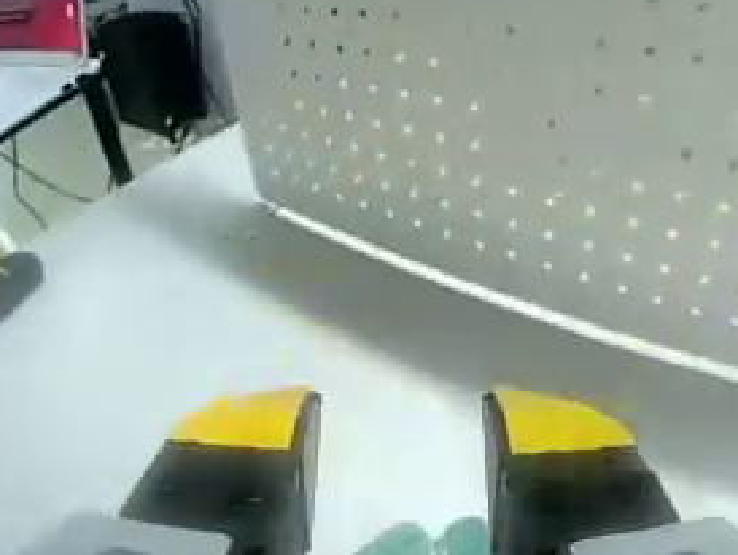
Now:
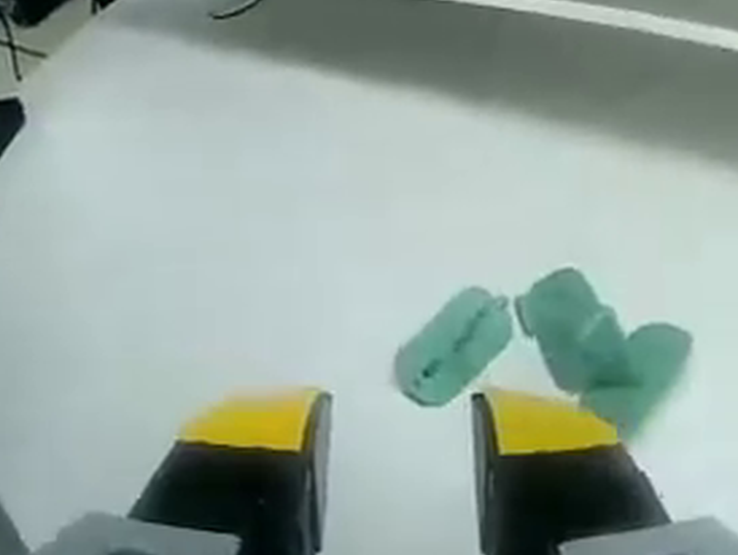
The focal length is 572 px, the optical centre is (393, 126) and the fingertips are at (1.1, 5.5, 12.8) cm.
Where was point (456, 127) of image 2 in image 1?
[409, 395]
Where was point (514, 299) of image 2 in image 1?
[435, 535]
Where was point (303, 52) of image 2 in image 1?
[288, 291]
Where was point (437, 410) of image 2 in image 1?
out of view
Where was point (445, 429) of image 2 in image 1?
out of view
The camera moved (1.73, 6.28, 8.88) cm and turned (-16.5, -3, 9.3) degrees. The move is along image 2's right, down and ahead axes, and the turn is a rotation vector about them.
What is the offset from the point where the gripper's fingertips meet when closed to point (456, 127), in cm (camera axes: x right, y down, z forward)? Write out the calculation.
Match in image 1: (409, 395)
Lens distortion: too large to triangulate
Depth by eye ~ 27.2 cm
Right of the camera = (x - centre x) * depth / focal length = (456 - 393) * 27.2 / 572 = 3.0 cm
Down from the camera = (y - centre y) * depth / focal length = (127 - 126) * 27.2 / 572 = 0.0 cm
Offset = (right, down, depth) - fingertips = (3.0, 0.0, 27.2) - (1.1, 5.5, 12.8) = (1.9, -5.5, 14.4) cm
Between the fingers? no
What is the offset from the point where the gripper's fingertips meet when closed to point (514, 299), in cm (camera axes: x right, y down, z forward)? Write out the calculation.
Match in image 1: (435, 535)
Lens distortion: too large to triangulate
Depth by eye ~ 19.9 cm
Right of the camera ~ 4.4 cm
Down from the camera ~ 6.3 cm
Offset = (right, down, depth) - fingertips = (4.4, 6.3, 19.9) - (1.1, 5.5, 12.8) = (3.3, 0.8, 7.1) cm
Between the fingers? no
